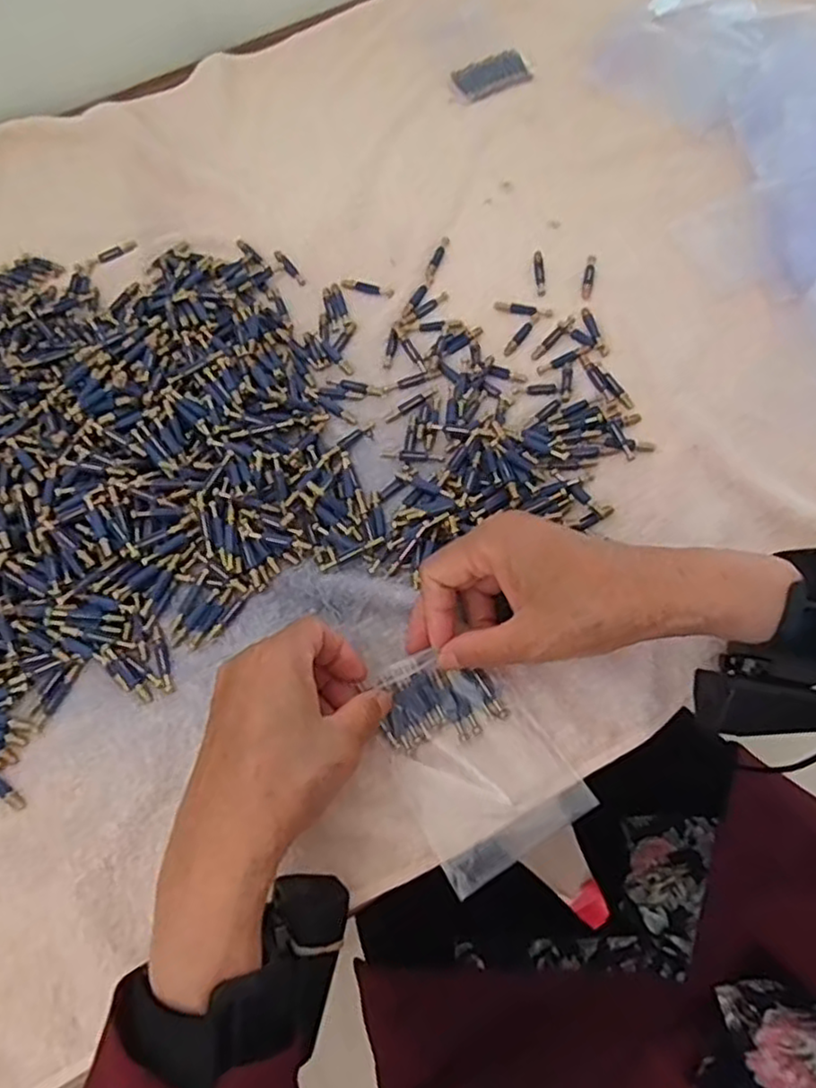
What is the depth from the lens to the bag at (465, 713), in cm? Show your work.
Edge pixels: (394, 664), (527, 854)
Actual size parallel to the image plane: about 11.7 cm
Apparent size = sqrt((527 - 394)^2 + (854 - 664)^2) = 232 px
Focal length: about 690 px
Distance = focal length * actual size / apparent size = 690 * 11.7 / 232 = 34.8 cm
